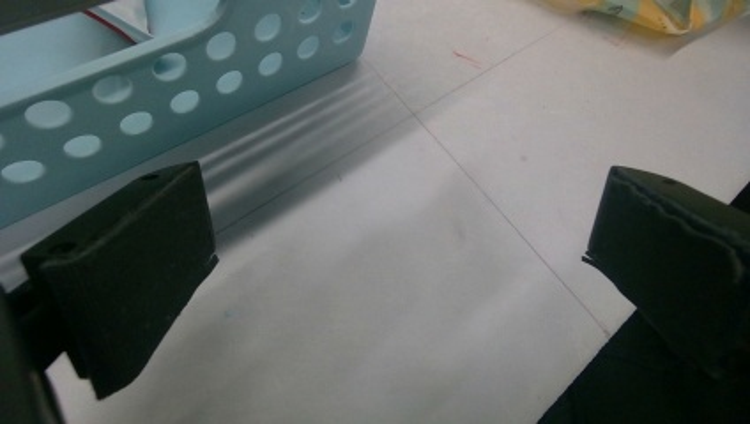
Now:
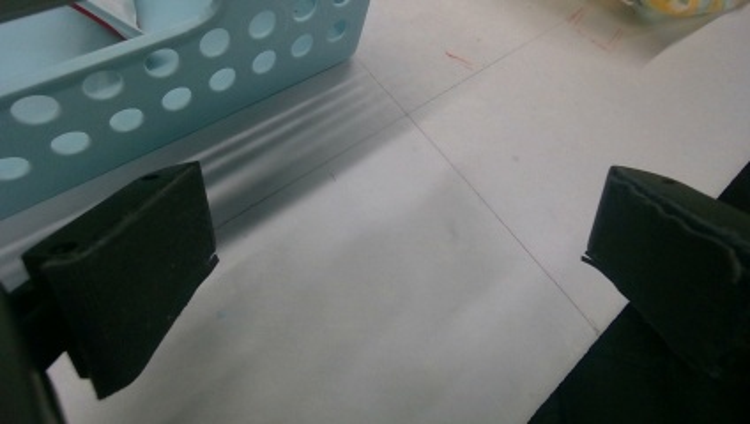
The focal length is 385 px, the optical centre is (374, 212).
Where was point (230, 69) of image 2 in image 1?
[237, 72]
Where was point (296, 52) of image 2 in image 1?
[302, 53]
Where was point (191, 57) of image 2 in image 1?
[198, 60]
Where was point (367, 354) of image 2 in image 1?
[372, 354]
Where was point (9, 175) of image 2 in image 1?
[24, 178]
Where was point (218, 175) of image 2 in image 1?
[226, 176]
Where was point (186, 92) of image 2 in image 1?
[194, 95]
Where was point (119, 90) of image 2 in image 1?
[128, 94]
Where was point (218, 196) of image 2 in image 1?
[225, 197]
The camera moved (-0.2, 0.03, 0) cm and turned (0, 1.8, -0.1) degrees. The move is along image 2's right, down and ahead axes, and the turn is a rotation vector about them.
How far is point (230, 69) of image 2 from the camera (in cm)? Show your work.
Match in image 1: (237, 72)
Lens distortion: small
Corrected for the turn = (237, 72) rotated by (0, -1.8, 0.1) degrees = (223, 70)
Disparity in x = 223 - 230 = -7 px, too small to triangulate
Estimated depth ≈ 12.0 cm
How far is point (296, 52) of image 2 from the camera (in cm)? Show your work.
Match in image 1: (302, 53)
Lens distortion: small
Corrected for the turn = (302, 53) rotated by (0, -1.8, 0.1) degrees = (290, 52)
Disparity in x = 290 - 296 = -6 px, too small to triangulate
Estimated depth ≈ 13.3 cm
